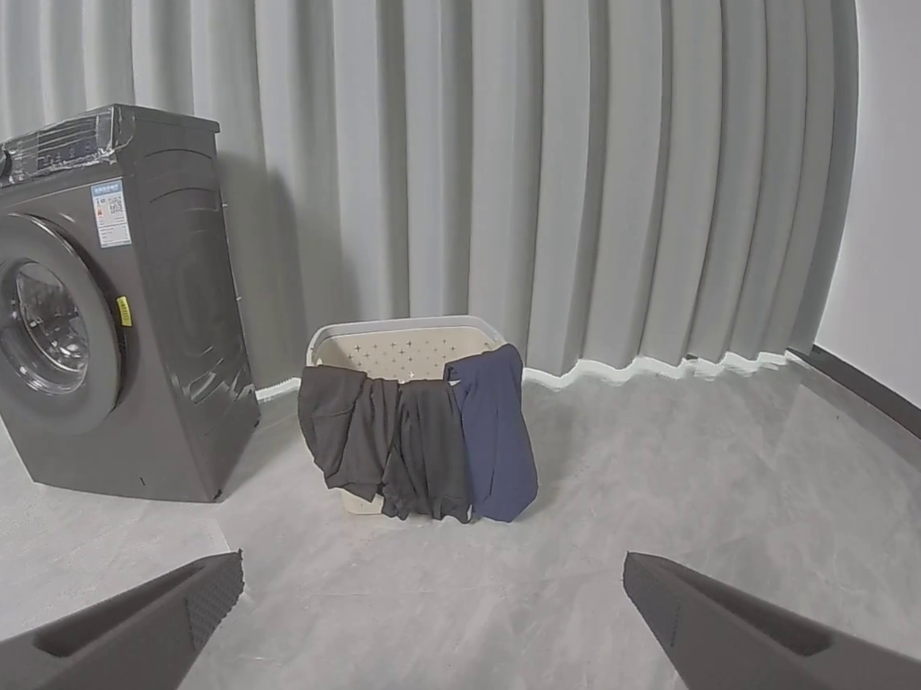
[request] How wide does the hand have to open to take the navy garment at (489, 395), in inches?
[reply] That'd be about 4.5in.
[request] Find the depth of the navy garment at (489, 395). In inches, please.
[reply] Roughly 28.4in from the viewpoint.
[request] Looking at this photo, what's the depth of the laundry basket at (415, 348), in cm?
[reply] 97.4cm or so.
